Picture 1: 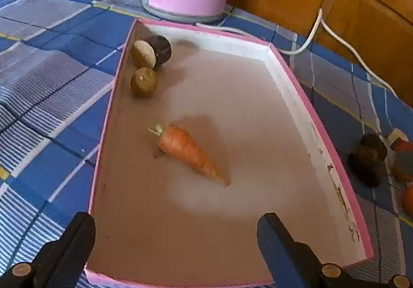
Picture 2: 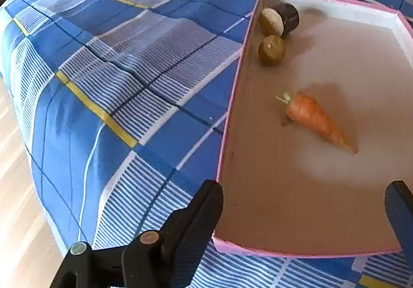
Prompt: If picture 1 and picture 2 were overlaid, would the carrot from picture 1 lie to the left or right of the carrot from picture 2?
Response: left

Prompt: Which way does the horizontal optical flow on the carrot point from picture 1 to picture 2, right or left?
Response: right

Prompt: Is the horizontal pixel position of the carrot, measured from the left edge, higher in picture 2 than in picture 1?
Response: yes

